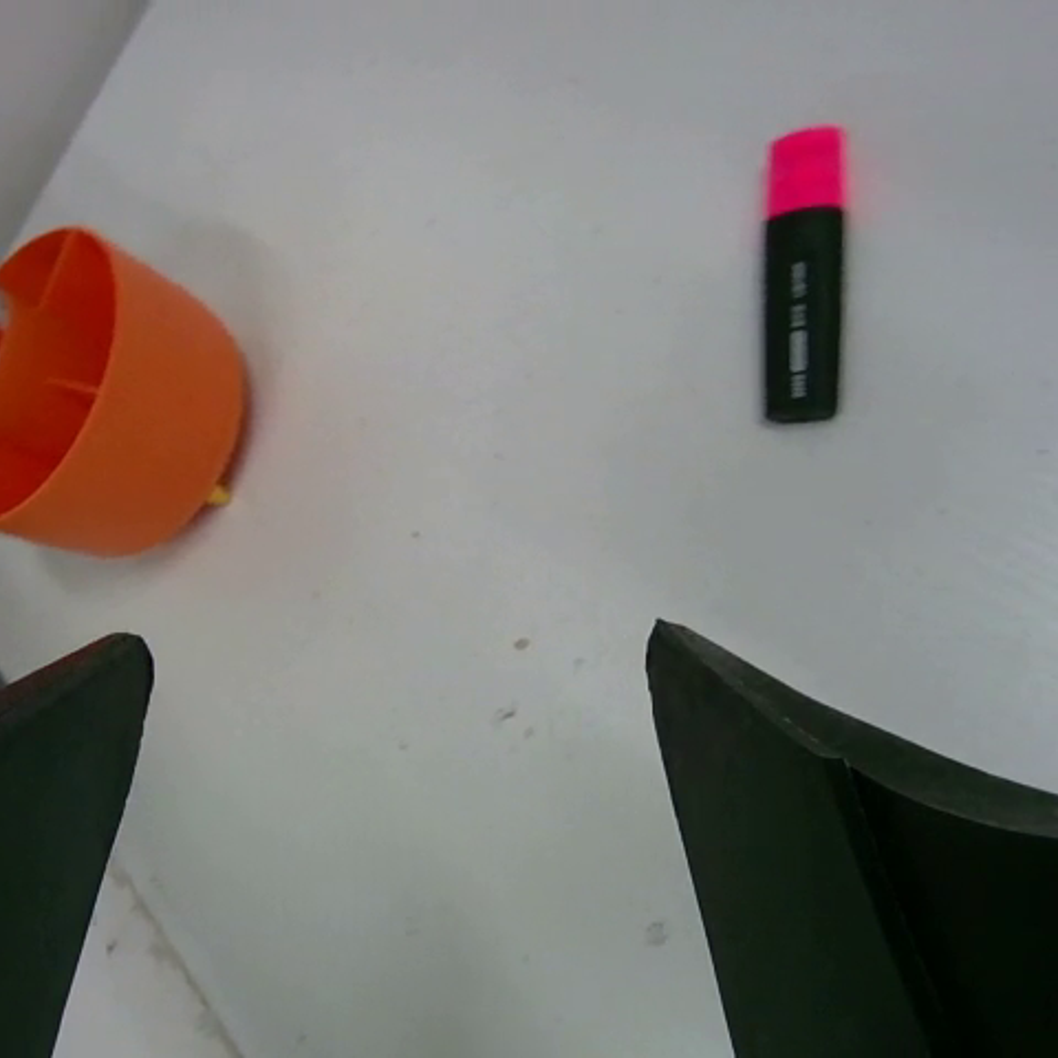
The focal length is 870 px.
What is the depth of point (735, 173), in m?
0.329
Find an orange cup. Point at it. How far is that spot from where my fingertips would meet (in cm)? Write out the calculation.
Where the fingertips would meet: pixel (396, 648), depth ≈ 14.9 cm
Orange cup: pixel (93, 441), depth ≈ 36.0 cm
Ahead = object depth - fingertip depth = 36.0 - 14.9 = 21.1 cm
Right of the fingertips ≈ -13.3 cm
Down from the fingertips ≈ -5.8 cm
Distance = sqrt(ahead^2 + right^2 + down^2) = sqrt(21.1^2 + (-13.3)^2 + (-5.8)^2) = 25.6 cm
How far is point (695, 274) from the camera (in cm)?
32.8
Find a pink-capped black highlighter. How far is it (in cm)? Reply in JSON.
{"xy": [803, 175], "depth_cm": 29.6}
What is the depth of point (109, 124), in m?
0.601
